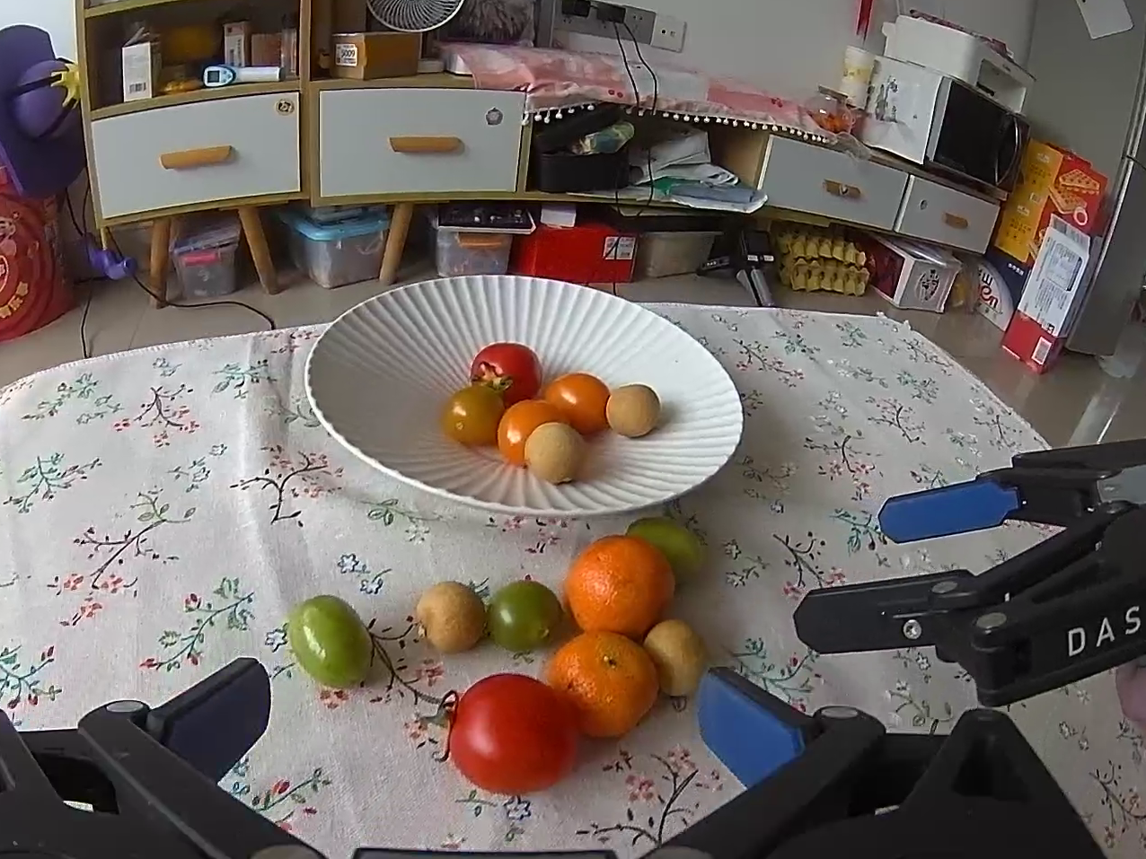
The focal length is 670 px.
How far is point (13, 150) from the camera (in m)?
0.794
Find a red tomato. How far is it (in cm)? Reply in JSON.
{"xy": [511, 732], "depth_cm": 18.8}
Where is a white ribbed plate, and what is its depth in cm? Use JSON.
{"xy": [381, 376], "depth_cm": 32.4}
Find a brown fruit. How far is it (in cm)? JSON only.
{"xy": [451, 619], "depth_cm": 23.0}
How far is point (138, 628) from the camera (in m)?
0.233
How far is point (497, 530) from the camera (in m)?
0.287
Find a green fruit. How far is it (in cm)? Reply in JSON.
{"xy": [331, 644], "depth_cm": 21.7}
